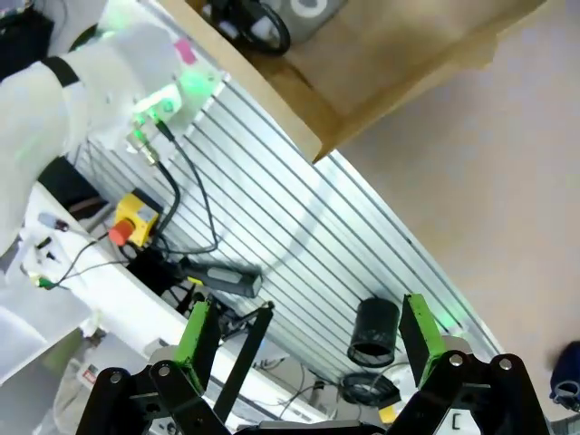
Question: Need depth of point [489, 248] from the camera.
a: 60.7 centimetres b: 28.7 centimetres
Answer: b: 28.7 centimetres

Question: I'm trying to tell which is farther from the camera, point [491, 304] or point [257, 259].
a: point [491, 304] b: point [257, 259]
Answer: b: point [257, 259]

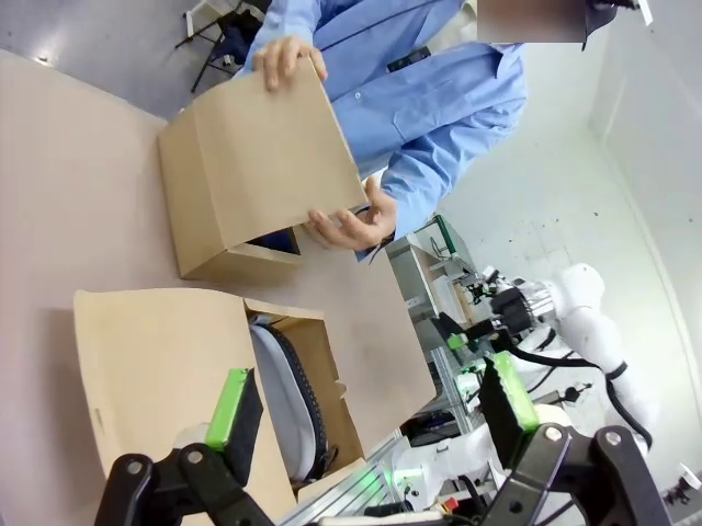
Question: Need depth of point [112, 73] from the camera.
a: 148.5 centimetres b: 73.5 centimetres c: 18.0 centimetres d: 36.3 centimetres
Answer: a: 148.5 centimetres

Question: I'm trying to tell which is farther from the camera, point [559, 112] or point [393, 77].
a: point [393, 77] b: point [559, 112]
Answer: b: point [559, 112]

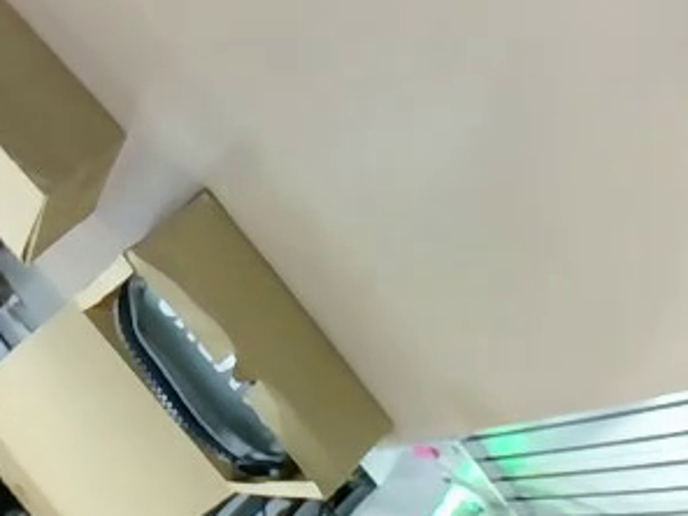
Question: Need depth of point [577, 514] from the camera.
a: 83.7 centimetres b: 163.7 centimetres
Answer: a: 83.7 centimetres

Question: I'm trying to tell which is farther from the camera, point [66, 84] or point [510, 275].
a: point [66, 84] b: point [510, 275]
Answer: a: point [66, 84]

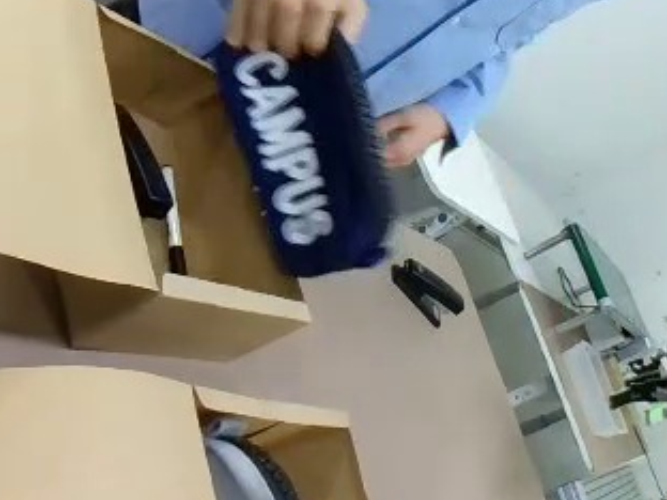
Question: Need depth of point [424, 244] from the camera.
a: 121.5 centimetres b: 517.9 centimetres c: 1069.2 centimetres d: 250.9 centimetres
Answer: a: 121.5 centimetres

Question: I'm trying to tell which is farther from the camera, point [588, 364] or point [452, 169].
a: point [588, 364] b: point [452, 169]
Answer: a: point [588, 364]

